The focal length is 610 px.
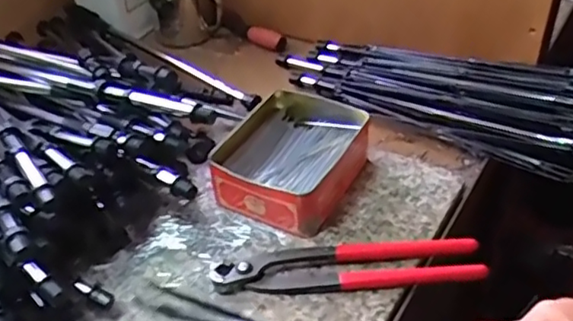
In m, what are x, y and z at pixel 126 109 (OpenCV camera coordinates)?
(-0.134, -0.043, 0.508)

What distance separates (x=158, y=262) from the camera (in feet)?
1.56

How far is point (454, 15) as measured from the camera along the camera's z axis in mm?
650

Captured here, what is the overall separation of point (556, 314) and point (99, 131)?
33.6 centimetres

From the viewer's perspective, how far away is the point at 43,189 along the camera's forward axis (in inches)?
15.27

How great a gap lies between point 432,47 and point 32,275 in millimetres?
500

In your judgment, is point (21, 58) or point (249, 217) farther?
point (21, 58)

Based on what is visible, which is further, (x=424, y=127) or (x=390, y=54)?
(x=390, y=54)

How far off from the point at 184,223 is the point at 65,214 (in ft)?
0.32

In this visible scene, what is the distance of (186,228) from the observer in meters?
0.50

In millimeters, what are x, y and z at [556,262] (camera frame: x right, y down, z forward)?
(673, 255, 1508)

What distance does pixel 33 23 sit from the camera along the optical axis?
774mm

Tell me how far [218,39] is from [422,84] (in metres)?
0.31

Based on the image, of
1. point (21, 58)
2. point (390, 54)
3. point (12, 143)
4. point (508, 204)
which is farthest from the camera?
point (508, 204)

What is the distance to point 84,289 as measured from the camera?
17.00 inches

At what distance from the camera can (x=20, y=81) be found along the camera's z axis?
546mm

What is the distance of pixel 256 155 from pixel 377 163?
11.4 cm

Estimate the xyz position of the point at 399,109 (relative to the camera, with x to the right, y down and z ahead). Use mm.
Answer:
(112, -51, 605)

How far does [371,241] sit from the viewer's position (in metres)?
0.48

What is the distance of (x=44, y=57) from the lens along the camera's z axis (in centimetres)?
58.5

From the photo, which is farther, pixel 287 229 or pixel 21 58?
pixel 21 58

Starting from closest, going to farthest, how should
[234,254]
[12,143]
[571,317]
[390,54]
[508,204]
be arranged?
[571,317]
[12,143]
[234,254]
[390,54]
[508,204]

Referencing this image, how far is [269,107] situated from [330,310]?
8.33 inches
